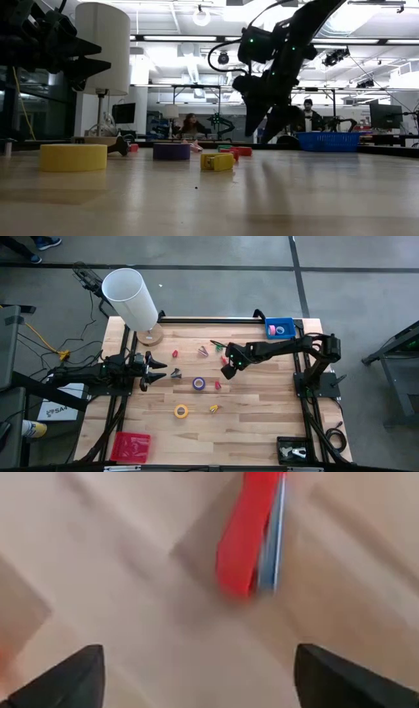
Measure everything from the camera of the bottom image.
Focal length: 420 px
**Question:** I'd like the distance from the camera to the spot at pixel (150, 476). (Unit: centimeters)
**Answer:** around 15.5 centimeters

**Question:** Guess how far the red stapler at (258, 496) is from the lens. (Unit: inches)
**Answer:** around 5.1 inches

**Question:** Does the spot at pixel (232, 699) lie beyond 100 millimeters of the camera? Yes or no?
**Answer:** yes

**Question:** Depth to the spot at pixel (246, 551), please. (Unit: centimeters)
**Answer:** around 13.2 centimeters

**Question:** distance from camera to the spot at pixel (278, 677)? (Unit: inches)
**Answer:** around 6.0 inches

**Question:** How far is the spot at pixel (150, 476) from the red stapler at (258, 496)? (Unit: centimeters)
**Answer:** around 4.6 centimeters

